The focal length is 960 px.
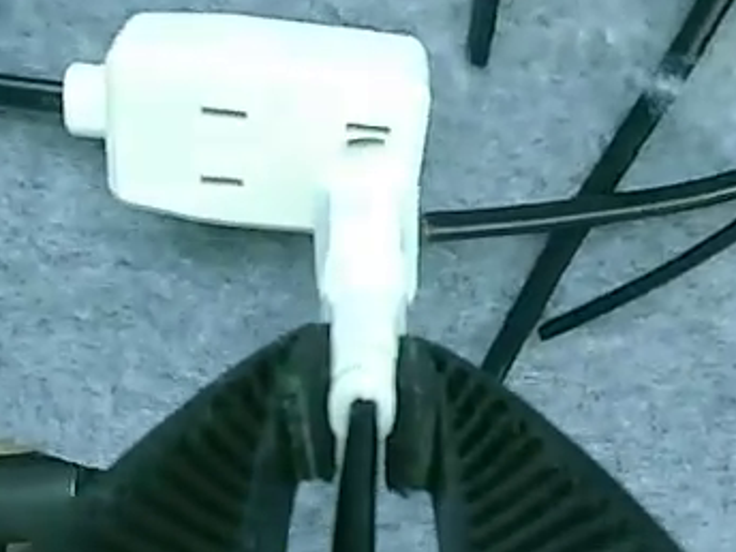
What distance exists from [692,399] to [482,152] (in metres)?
0.070

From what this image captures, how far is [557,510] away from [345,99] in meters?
0.074

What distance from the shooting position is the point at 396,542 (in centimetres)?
21.8

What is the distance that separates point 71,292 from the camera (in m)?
0.191

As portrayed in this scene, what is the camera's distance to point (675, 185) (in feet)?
0.556

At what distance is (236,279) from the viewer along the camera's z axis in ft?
0.614

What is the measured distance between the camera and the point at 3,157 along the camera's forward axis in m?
0.178

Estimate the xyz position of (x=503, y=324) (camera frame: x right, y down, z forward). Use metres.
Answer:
(0.027, 0.009, 0.189)

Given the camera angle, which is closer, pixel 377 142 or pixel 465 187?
pixel 377 142

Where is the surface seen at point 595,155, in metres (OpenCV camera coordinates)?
(0.041, -0.022, 0.171)

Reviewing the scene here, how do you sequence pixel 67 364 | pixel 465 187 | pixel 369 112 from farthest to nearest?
1. pixel 67 364
2. pixel 465 187
3. pixel 369 112

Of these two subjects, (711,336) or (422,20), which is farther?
(711,336)

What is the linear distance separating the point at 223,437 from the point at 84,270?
0.303 feet

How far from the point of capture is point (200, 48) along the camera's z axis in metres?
0.147

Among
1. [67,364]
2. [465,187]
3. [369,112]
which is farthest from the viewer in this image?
[67,364]

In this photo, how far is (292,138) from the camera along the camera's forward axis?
150mm

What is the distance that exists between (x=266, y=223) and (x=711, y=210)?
8.2 cm

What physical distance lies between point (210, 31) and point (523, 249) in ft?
0.232

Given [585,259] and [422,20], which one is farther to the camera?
[585,259]

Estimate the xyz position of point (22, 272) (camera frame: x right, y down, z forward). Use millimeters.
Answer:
(-65, -1, 189)

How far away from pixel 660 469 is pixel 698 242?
54 mm

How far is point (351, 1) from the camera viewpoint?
0.160m

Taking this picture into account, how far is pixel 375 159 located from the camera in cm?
15.0
